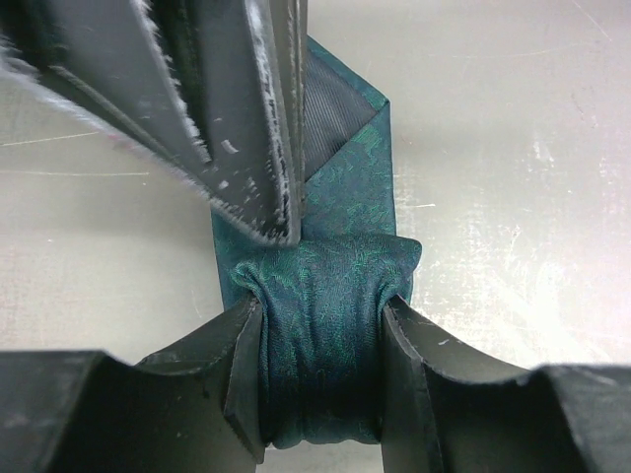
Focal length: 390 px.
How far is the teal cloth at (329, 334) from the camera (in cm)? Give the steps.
Physical span ≈ 6.5 cm
Opposite edges: (324, 240), (336, 441)
Span in pixels = √((336 − 324)² + (441 − 240)²) = 201 px
Distance from the camera = focal length × physical span / span in pixels = 390 × 6.5 / 201 = 12.6 cm
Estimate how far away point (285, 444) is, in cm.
12.2
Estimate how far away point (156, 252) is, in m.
0.169
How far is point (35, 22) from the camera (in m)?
0.074
